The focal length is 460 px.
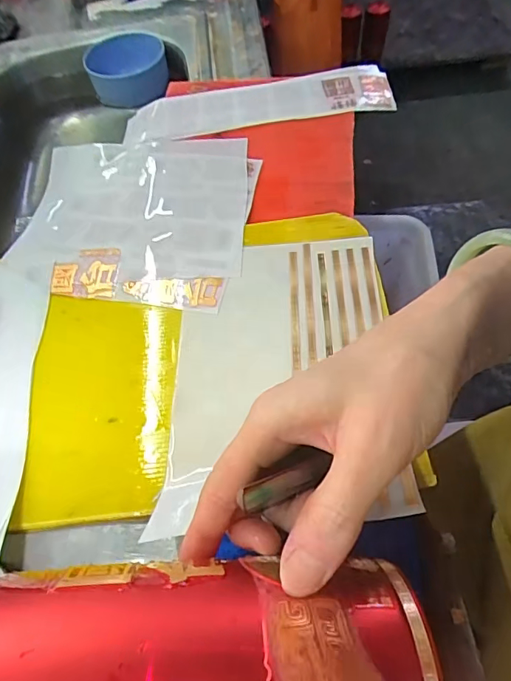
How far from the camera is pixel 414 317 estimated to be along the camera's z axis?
0.656 feet

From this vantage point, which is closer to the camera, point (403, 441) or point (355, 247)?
point (403, 441)

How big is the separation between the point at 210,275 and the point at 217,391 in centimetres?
10.6

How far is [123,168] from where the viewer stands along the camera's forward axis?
19.36 inches

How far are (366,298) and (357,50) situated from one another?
1.74m

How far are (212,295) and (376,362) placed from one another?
221 millimetres

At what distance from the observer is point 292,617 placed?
0.16 meters

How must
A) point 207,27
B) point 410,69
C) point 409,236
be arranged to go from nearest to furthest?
point 207,27 → point 409,236 → point 410,69

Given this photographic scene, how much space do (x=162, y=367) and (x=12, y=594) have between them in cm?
19.9

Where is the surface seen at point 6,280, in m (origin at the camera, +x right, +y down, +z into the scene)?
(-0.222, -0.054, 0.413)

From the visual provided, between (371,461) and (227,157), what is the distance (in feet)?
1.32

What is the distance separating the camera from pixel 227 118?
52.0cm

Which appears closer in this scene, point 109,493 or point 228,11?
point 109,493

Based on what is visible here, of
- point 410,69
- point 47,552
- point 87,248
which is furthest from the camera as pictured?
point 410,69

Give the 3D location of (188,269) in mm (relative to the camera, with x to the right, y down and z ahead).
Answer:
(-57, -60, 395)

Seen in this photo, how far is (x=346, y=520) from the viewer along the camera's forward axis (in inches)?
6.48

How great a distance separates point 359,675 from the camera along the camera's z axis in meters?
0.14

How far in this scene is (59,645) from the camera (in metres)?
0.16

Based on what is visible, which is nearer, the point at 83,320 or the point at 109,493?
the point at 109,493

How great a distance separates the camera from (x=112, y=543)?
0.30m

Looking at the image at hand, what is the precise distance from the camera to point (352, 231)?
0.40 metres

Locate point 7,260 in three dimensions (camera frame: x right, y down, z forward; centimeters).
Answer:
(-22.8, -7.4, 42.5)

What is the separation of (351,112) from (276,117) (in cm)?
8.2
